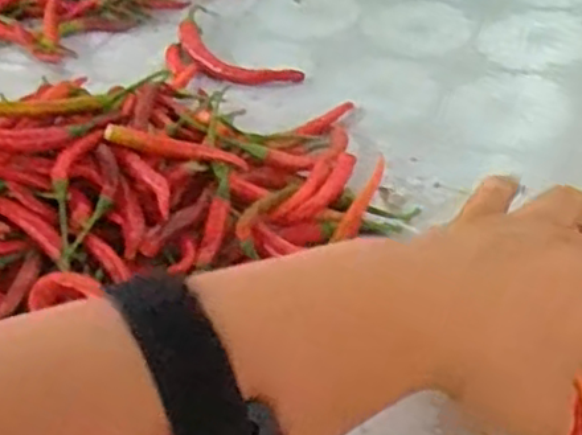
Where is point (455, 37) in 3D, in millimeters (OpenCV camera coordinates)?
(112, -123, 560)

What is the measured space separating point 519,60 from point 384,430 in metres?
0.29

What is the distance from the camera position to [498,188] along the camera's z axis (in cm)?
34.8

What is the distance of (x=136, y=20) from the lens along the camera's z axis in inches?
24.12

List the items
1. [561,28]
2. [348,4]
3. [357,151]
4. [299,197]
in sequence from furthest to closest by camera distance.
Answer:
[348,4] → [561,28] → [357,151] → [299,197]

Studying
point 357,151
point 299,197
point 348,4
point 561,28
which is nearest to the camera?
point 299,197

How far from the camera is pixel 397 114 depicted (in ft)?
1.64

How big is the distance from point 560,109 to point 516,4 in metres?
0.13

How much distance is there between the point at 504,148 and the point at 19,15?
37.1 centimetres

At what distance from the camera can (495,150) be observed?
0.47 m

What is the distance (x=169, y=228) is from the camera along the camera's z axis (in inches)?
15.84

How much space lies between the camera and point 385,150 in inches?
18.70

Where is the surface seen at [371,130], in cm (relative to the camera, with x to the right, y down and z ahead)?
(4.8, -5.2, 48.9)

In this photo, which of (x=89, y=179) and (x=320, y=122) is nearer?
(x=89, y=179)

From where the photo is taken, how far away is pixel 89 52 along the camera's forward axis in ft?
1.94

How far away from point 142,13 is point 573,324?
43.9 cm

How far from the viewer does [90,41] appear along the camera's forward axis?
59.9 centimetres

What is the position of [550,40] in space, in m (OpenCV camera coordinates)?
(0.173, -0.118, 0.544)

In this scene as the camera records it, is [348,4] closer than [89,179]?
No

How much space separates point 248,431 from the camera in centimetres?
22.2

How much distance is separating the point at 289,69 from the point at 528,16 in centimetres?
17.4
